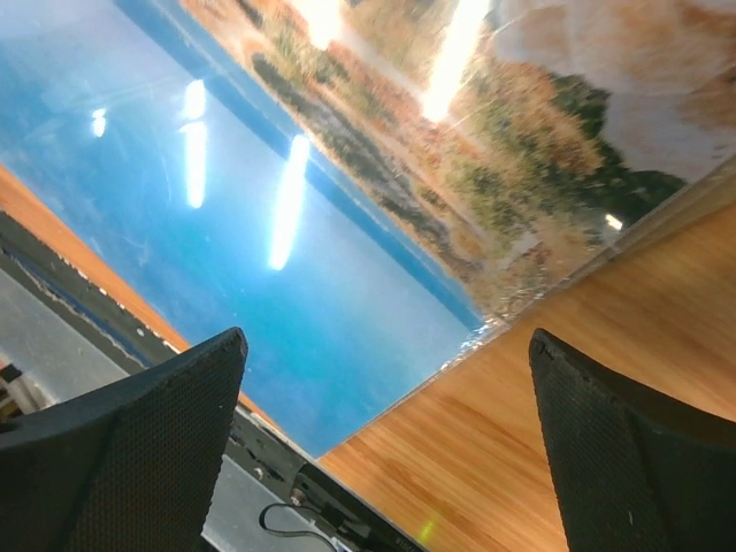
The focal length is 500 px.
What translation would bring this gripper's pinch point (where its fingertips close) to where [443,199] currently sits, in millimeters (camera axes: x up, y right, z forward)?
(42, 18, 4)

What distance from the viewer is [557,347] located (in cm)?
12.1

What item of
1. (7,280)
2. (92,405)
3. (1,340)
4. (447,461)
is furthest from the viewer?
(1,340)

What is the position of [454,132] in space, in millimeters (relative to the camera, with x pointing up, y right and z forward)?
(40, 25, 137)

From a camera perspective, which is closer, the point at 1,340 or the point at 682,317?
the point at 682,317

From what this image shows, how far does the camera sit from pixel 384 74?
0.140 m

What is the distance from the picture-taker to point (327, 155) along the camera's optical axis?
0.171 metres

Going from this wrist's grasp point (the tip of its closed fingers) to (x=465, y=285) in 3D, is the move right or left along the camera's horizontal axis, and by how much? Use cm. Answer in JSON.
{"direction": "right", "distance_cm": 2.8}

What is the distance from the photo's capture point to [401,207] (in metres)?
0.165

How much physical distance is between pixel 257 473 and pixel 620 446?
0.398m

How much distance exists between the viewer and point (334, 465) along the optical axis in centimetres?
34.1

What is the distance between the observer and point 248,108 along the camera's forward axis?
0.180m

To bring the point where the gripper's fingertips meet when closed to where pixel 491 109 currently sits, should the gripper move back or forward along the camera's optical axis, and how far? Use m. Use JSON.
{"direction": "back", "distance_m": 0.022}

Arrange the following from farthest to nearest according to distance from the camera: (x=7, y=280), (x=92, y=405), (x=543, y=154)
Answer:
(x=7, y=280) > (x=543, y=154) > (x=92, y=405)

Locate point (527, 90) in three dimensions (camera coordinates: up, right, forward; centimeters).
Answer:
(4.6, 3.9, 11.9)

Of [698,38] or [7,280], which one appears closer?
[698,38]

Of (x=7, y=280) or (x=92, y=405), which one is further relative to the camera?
(x=7, y=280)

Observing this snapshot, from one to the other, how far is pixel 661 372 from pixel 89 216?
32.4 centimetres

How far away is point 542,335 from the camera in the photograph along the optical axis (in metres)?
0.134

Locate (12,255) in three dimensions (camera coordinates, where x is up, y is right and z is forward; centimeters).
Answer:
(1.9, -32.9, 48.2)

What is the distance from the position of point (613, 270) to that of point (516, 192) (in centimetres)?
3.6

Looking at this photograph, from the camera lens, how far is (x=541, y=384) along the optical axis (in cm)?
13.1

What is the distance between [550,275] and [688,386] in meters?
0.056

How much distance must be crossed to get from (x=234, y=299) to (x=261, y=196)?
8.7 centimetres

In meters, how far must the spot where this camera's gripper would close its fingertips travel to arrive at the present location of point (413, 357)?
0.065

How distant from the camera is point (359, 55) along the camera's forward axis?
0.463 ft

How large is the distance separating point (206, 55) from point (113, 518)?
150 mm
